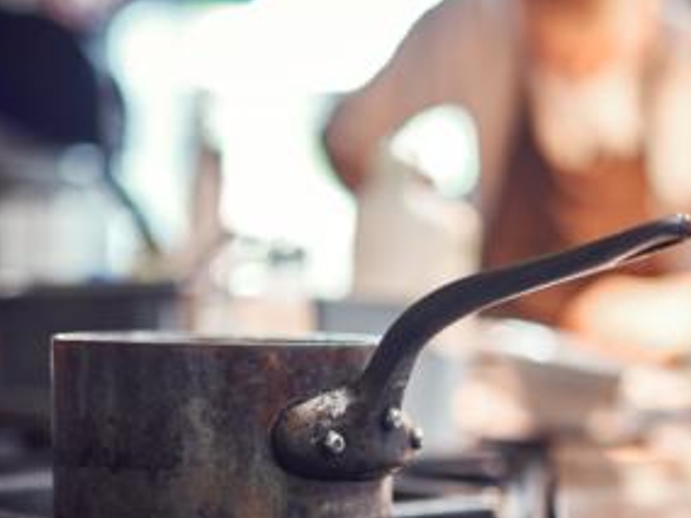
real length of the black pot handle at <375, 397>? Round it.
17 cm
